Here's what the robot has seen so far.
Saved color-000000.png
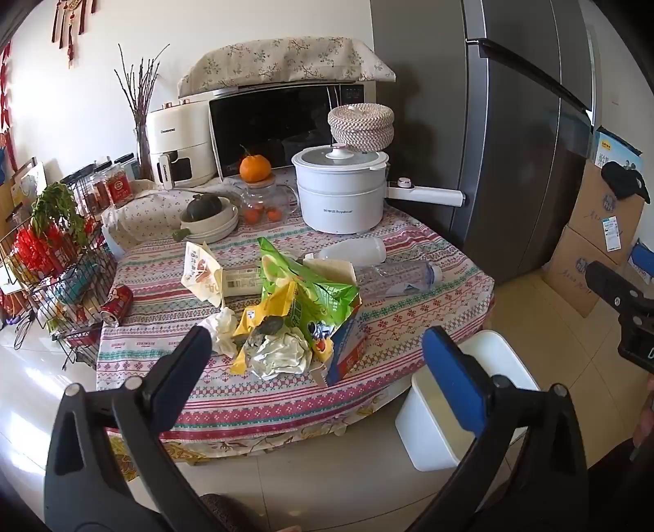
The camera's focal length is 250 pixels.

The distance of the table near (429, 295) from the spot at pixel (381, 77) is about 22.6 inches.
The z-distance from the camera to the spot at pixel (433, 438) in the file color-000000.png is 11.5 inches.
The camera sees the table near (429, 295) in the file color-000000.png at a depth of 16.8 inches.
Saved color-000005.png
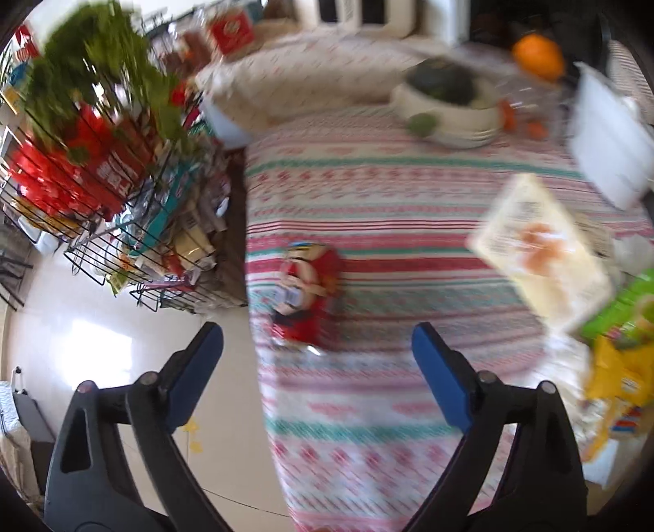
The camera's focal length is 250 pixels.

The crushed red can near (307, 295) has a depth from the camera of 7.8 inches.
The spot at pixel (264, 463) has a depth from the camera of 19.3 inches.
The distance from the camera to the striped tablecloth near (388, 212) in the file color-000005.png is 10.6 inches.
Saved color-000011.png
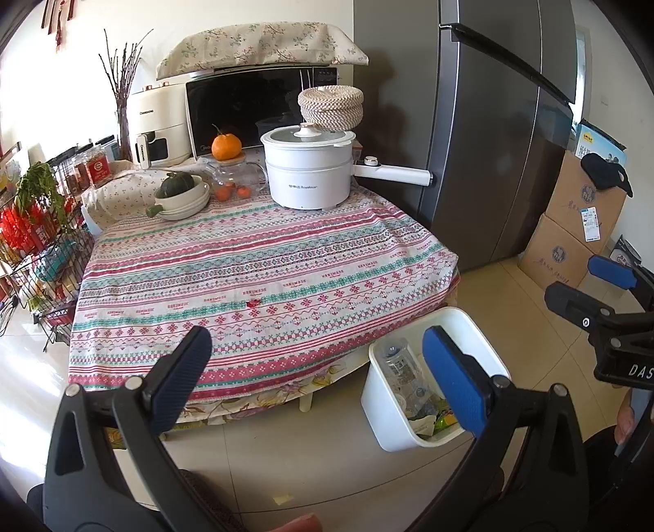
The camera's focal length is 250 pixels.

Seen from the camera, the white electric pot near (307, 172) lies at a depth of 21.0 inches.
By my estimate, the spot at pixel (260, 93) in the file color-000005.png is 15.3 inches from the camera.
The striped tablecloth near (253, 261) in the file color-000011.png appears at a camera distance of 18.9 inches.
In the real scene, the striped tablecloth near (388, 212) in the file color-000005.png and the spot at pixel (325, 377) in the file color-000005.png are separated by 7.2 inches, point to point.
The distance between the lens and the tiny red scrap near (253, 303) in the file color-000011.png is 15.5 inches.
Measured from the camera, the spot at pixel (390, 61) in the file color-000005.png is 12.3 inches away.
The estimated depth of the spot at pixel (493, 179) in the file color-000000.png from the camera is 19.4 inches.
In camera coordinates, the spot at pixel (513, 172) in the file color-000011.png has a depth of 23.5 inches.
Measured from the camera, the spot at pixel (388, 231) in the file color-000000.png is 23.9 inches away.
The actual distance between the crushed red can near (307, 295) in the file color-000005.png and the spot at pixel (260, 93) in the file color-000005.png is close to 15.7 inches.
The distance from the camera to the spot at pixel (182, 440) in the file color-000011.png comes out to 16.8 inches.
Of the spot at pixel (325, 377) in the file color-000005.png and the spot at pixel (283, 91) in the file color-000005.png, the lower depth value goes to the spot at pixel (325, 377) in the file color-000005.png.
